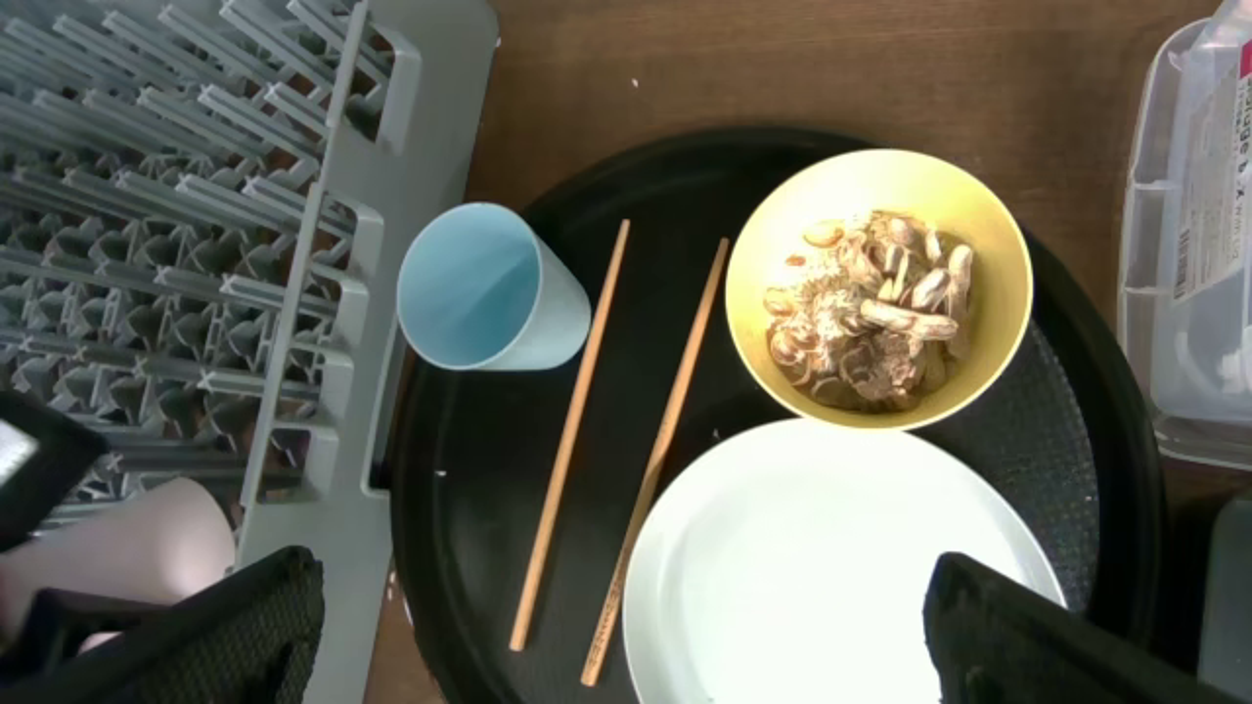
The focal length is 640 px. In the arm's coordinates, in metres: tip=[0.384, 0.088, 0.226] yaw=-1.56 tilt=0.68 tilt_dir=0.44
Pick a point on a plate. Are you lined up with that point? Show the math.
Plate: pixel (806, 521)
Going straight down, the gripper lands at: (774, 505)
Offset right in the image ≈ 0.015 m
Offset up in the image ≈ -0.006 m
Image right, in the arm's axes = (cos(yaw), sin(yaw)) = (cos(-1.56), sin(-1.56)) = (0.011, -1.000)
Image up, in the arm's axes = (-sin(yaw), cos(yaw)) = (1.000, 0.011)
Move = offset right × image right + offset up × image up = 0.015 × (0.011, -1.000) + (-0.006) × (1.000, 0.011) = (-0.006, -0.015) m
Target = tip + move = (0.384, 0.088) + (-0.006, -0.015) = (0.378, 0.073) m
Length of the move = √((-0.006)² + (-0.015)²) = 0.016 m
Lined up (within 0.02 m)? 0.016 < 0.02, so yes
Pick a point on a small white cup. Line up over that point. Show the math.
Small white cup: pixel (493, 309)
Going straight down, the gripper lands at: (774, 505)
Offset right in the image ≈ -0.146 m
Offset up in the image ≈ 0.103 m
Image right, in the arm's axes = (cos(yaw), sin(yaw)) = (cos(-1.56), sin(-1.56)) = (0.011, -1.000)
Image up, in the arm's axes = (-sin(yaw), cos(yaw)) = (1.000, 0.011)
Move = offset right × image right + offset up × image up = -0.146 × (0.011, -1.000) + 0.103 × (1.000, 0.011) = (0.101, 0.147) m
Target = tip + move = (0.384, 0.088) + (0.101, 0.147) = (0.485, 0.235) m
Length of the move = √(0.101² + 0.147²) = 0.178 m
Lined up already (within 0.02 m)? 0.178 ≥ 0.02, so no
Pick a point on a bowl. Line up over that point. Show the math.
Bowl: pixel (875, 178)
Going straight down, the gripper lands at: (774, 505)
Offset right in the image ≈ 0.053 m
Offset up in the image ≈ 0.144 m
Image right, in the arm's axes = (cos(yaw), sin(yaw)) = (cos(-1.56), sin(-1.56)) = (0.011, -1.000)
Image up, in the arm's axes = (-sin(yaw), cos(yaw)) = (1.000, 0.011)
Move = offset right × image right + offset up × image up = 0.053 × (0.011, -1.000) + 0.144 × (1.000, 0.011) = (0.145, -0.051) m
Target = tip + move = (0.384, 0.088) + (0.145, -0.051) = (0.529, 0.037) m
Length of the move = √(0.145² + (-0.051)²) = 0.154 m
Lined up already (within 0.02 m)? 0.154 ≥ 0.02, so no
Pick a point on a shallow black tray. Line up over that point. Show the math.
Shallow black tray: pixel (1053, 433)
Going straight down, the gripper lands at: (774, 505)
Offset right in the image ≈ 0.119 m
Offset up in the image ≈ 0.034 m
Image right, in the arm's axes = (cos(yaw), sin(yaw)) = (cos(-1.56), sin(-1.56)) = (0.011, -1.000)
Image up, in the arm's axes = (-sin(yaw), cos(yaw)) = (1.000, 0.011)
Move = offset right × image right + offset up × image up = 0.119 × (0.011, -1.000) + 0.034 × (1.000, 0.011) = (0.035, -0.119) m
Target = tip + move = (0.384, 0.088) + (0.035, -0.119) = (0.419, -0.031) m
Length of the move = √(0.035² + (-0.119)²) = 0.124 m
Lined up already (within 0.02 m)? 0.124 ≥ 0.02, so no
